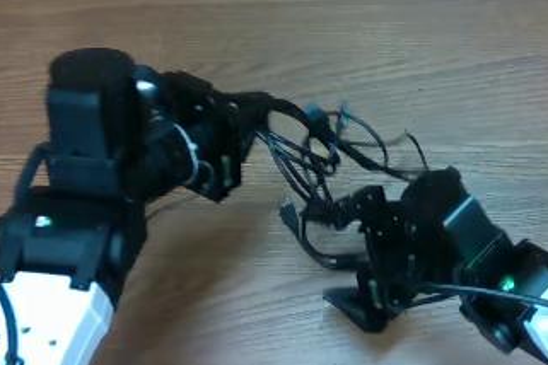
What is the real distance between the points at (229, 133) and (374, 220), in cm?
16.7
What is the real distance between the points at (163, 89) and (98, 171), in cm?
12.6
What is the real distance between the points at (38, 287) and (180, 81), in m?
0.21
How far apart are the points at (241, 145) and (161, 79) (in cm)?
8.4
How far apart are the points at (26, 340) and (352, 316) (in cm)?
37.7
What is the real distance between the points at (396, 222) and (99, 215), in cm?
32.6
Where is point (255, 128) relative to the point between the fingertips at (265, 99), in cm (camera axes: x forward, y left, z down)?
-4.0, 0.5, 2.8
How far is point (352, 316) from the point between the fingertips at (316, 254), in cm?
7.5
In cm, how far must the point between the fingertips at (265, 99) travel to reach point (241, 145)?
7.8
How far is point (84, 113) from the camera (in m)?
0.51
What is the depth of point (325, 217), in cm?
74.4
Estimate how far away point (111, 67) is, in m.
0.53
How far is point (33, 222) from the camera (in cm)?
50.0
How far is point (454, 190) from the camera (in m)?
0.64
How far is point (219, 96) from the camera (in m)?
0.61
